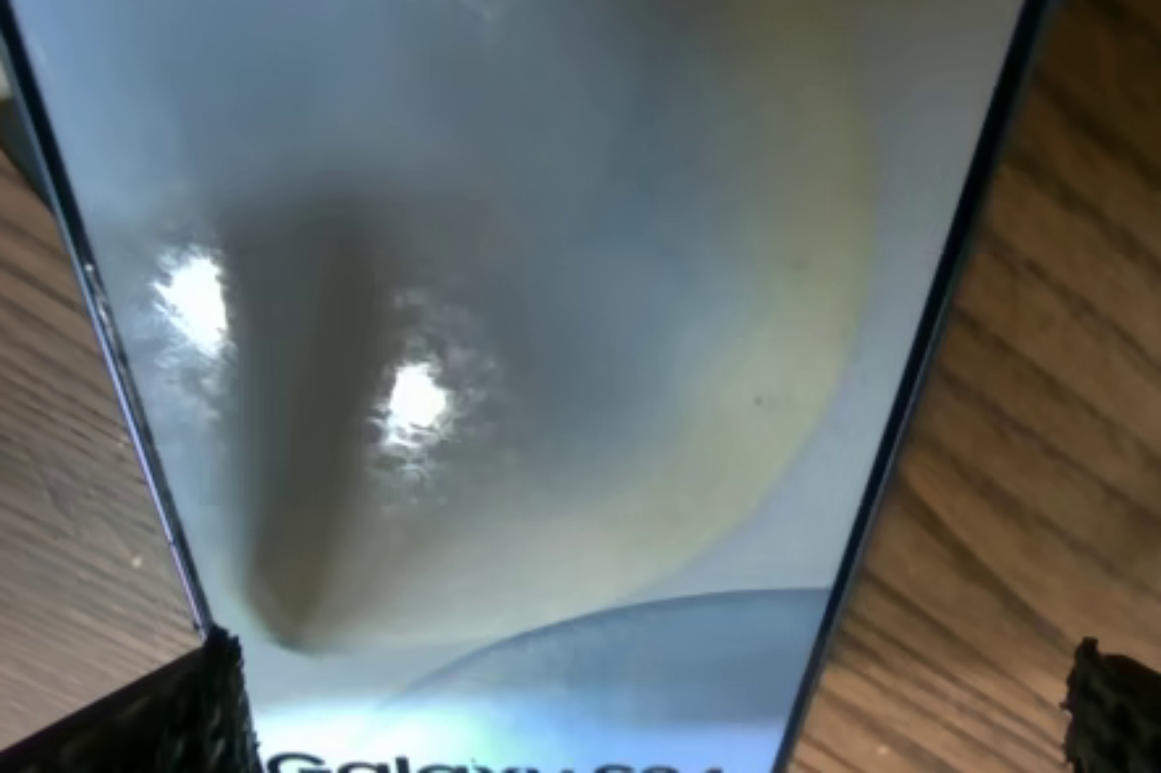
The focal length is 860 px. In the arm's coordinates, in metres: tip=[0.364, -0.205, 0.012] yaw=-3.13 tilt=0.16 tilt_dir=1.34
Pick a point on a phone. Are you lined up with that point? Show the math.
Phone: pixel (514, 182)
Going straight down, the gripper lands at: (654, 644)
Gap right in the picture ≈ -0.011 m
Gap up in the picture ≈ 0.057 m
Picture right, in the arm's axes = (cos(yaw), sin(yaw)) = (cos(-3.13), sin(-3.13)) = (-1.000, -0.012)
Picture up, in the arm's axes = (-sin(yaw), cos(yaw)) = (0.012, -1.000)
Move = gap right · picture right + gap up · picture up = -0.011 · (-1.000, -0.012) + 0.057 · (0.012, -1.000) = (0.012, -0.057) m
New position = tip + move = (0.364, -0.205) + (0.012, -0.057) = (0.376, -0.262) m
Length of the move = √(0.012² + (-0.057)²) = 0.058 m
Lined up (within 0.02 m)? 0.058 ≥ 0.02, so no
